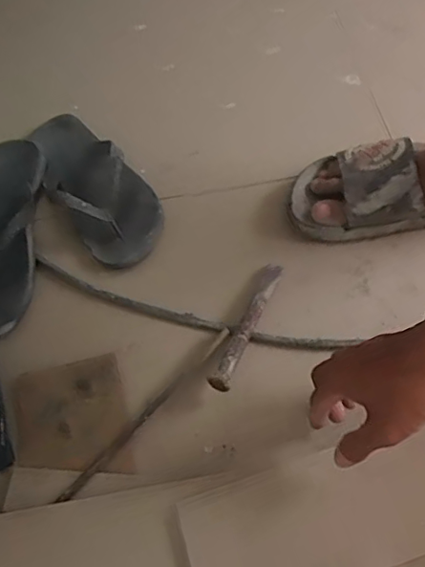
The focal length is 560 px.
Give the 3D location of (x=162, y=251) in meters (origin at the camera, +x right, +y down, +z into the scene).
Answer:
(-0.056, -0.036, 0.637)

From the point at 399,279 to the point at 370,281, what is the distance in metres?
0.032

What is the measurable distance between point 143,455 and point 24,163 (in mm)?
393

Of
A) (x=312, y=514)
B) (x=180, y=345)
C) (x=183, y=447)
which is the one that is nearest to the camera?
(x=312, y=514)

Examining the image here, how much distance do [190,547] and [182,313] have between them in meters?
0.232

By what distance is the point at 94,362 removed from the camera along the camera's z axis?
579mm

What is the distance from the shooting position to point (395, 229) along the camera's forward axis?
63.2 centimetres

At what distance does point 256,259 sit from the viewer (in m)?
0.628

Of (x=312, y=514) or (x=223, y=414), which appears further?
(x=223, y=414)

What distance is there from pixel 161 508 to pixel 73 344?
0.197 meters

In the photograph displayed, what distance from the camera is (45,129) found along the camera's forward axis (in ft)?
2.396

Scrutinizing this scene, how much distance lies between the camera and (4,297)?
0.621m

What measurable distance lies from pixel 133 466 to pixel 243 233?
27.7cm

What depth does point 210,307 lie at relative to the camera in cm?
61.0

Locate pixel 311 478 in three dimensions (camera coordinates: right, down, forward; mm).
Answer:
(86, 169, 491)

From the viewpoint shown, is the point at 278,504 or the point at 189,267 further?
the point at 189,267

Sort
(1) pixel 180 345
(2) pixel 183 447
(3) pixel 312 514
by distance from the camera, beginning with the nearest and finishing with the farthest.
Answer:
(3) pixel 312 514, (2) pixel 183 447, (1) pixel 180 345

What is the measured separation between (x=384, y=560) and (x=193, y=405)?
213mm

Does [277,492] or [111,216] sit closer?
[277,492]

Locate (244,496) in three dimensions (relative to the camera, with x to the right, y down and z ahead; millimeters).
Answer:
(28, 183, 487)

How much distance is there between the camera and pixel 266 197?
0.667 meters

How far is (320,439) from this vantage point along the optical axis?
1.662ft

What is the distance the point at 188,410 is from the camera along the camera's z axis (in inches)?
21.89
